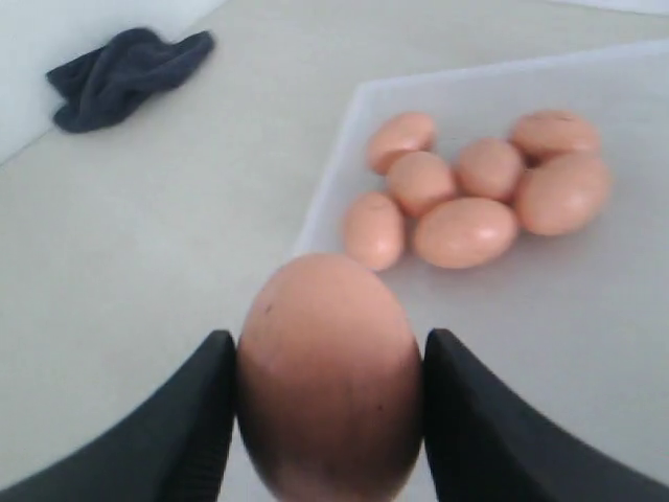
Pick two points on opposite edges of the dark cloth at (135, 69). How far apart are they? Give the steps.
Actual span: about 20.0 cm
Edge pixels: (58, 111), (205, 32)
Span in pixels = sqrt((205 - 58)^2 + (111 - 32)^2) = 167 px
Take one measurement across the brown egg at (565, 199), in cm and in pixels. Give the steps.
Actual span: about 4.3 cm
Edge pixels: (552, 159), (575, 230)
Span in pixels = sqrt((575 - 552)^2 + (230 - 159)^2) = 75 px
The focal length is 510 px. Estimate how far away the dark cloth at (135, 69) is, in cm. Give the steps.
Depth = focal length * actual span / span in pixels = 510 * 20.0 / 167 = 61.1 cm
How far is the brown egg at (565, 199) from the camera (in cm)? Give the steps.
Depth = focal length * actual span / span in pixels = 510 * 4.3 / 75 = 29.2 cm
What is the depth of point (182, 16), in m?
0.697
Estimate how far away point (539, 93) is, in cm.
40.7
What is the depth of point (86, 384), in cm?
36.5
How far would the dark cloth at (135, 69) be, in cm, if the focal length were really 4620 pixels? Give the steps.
Depth = focal length * actual span / span in pixels = 4620 * 20.0 / 167 = 553.3 cm
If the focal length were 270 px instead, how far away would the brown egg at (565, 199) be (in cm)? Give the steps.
Depth = focal length * actual span / span in pixels = 270 * 4.3 / 75 = 15.5 cm
